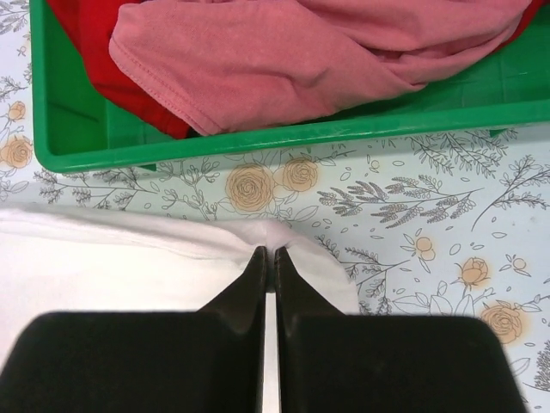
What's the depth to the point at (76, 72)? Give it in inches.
10.1 inches.
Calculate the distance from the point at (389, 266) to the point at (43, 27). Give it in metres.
0.299 metres.
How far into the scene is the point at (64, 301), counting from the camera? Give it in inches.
10.8 inches.
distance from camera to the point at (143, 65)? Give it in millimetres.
187 millimetres.
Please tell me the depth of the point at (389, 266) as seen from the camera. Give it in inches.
9.7 inches.
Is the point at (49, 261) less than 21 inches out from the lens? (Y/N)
Y.
